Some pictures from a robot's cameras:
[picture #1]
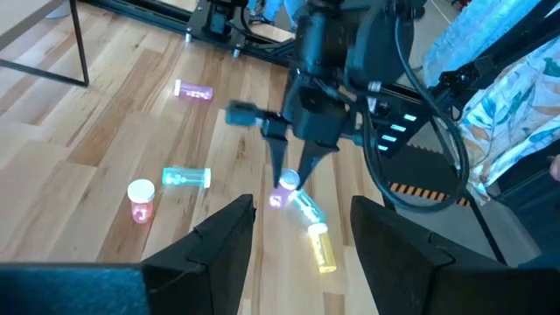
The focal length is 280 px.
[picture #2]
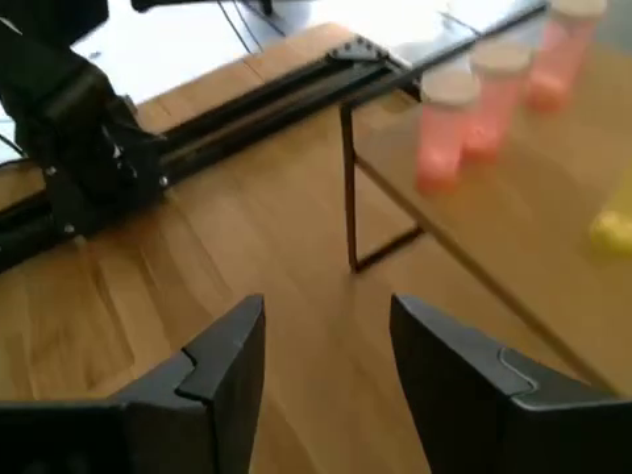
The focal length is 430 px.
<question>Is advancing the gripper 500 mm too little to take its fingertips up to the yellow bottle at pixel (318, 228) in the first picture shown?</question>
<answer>No</answer>
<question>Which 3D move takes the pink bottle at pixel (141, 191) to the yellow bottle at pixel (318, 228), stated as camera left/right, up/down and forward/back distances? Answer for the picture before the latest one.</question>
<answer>205 mm to the right, 67 mm down, 109 mm forward</answer>
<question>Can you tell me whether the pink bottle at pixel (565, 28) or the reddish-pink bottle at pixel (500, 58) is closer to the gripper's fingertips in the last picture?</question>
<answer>The reddish-pink bottle</answer>
